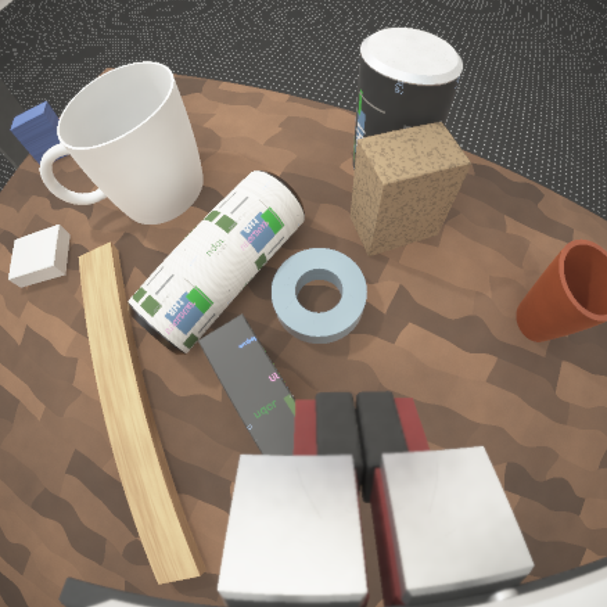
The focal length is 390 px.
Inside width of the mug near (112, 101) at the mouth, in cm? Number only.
9

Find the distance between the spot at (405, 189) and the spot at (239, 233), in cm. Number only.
11

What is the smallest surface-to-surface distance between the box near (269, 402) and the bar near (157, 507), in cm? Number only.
6

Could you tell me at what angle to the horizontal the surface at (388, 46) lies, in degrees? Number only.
0

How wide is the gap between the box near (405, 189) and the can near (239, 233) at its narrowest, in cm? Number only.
4

